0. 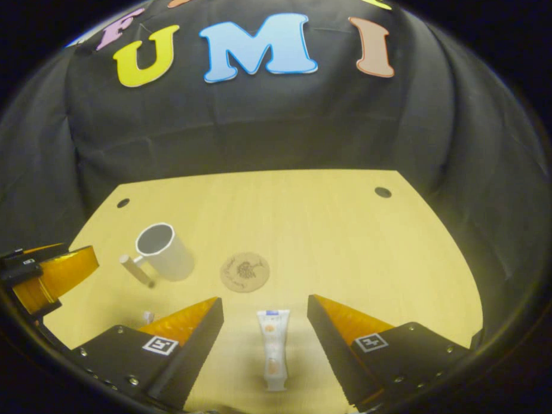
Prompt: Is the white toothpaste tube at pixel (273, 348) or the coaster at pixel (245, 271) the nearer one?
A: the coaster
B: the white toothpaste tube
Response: B

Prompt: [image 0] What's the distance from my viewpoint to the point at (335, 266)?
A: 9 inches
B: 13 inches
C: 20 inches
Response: B

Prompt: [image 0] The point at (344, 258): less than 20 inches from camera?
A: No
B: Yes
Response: B

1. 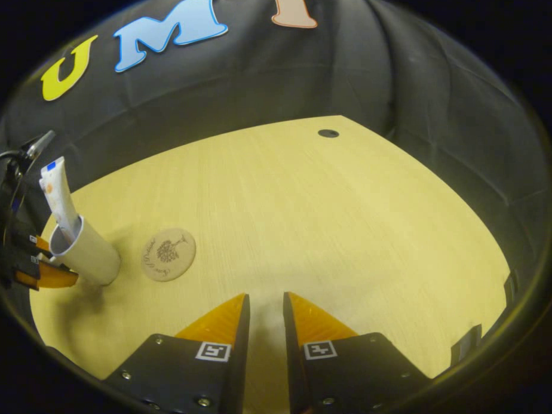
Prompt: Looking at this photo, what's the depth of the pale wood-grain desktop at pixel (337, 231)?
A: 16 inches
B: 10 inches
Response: B

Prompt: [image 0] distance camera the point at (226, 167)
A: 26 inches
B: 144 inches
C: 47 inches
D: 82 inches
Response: A

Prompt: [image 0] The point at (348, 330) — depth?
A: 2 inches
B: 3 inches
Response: B

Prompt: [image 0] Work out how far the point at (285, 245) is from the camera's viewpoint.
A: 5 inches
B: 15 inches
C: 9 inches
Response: B

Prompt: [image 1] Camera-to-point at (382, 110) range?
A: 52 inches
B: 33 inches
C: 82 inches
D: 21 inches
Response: D

